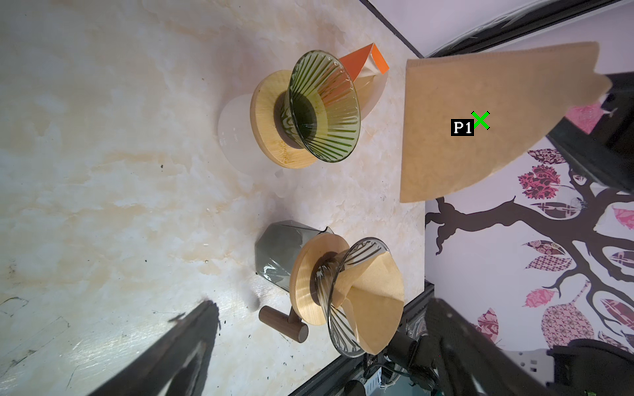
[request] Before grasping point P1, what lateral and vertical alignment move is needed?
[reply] Right by 10.2 centimetres and up by 6.1 centimetres.
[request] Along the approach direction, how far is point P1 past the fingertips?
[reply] 8.0 centimetres.
